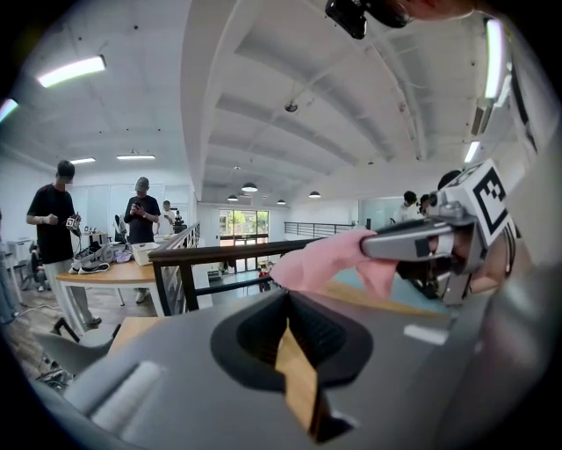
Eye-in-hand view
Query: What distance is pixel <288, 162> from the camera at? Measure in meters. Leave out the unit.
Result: 5.290
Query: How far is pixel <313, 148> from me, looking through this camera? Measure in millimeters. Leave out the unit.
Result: 4624
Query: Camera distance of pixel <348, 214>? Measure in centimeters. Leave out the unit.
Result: 640.5
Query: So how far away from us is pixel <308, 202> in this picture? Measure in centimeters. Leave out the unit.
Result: 771.4
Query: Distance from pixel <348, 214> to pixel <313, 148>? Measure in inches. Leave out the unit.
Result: 145.6
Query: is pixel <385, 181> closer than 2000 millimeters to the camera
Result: no
